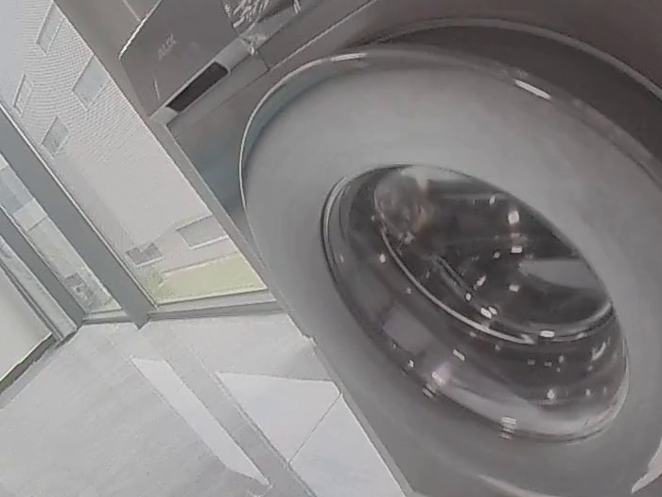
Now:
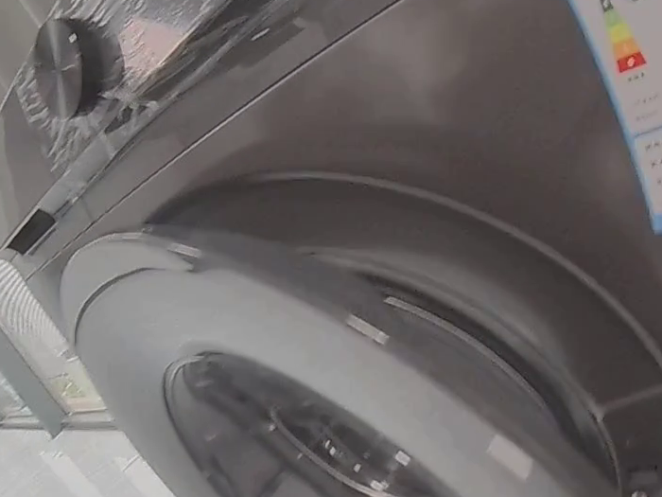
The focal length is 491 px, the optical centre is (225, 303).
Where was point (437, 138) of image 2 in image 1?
out of view
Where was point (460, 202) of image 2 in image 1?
[577, 40]
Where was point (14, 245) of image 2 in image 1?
[175, 103]
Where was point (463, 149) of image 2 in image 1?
[580, 2]
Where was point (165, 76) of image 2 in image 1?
out of view
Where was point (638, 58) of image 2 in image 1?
out of view
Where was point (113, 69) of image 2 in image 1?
out of view
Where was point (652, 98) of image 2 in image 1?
out of view
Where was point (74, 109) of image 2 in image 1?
out of view
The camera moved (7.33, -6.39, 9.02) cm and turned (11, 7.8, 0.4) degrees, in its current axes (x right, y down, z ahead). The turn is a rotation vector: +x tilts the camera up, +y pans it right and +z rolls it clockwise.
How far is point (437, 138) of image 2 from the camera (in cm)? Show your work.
Same point in image 1: out of view, so can't triangulate
Depth by eye ≈ 17.6 cm
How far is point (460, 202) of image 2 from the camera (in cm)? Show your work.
Same point in image 1: (577, 40)
Lens distortion: too large to triangulate
Depth by eye ≈ 18.6 cm
